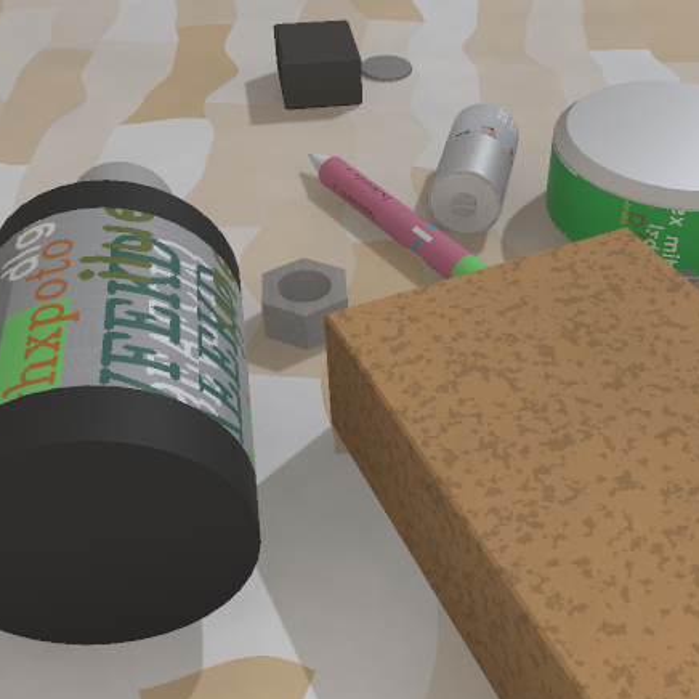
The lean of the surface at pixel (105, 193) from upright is 84 degrees.
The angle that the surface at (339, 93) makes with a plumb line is 0 degrees.
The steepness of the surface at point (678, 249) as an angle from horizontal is 90 degrees.
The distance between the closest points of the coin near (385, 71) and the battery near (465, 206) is 7.3 centimetres.
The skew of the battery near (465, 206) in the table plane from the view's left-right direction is 76 degrees.
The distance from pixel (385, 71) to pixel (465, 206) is 13.1 centimetres.
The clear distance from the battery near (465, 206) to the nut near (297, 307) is 5.0 centimetres.
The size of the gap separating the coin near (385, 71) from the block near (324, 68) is 0.4 centimetres.
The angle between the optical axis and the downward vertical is 49 degrees.
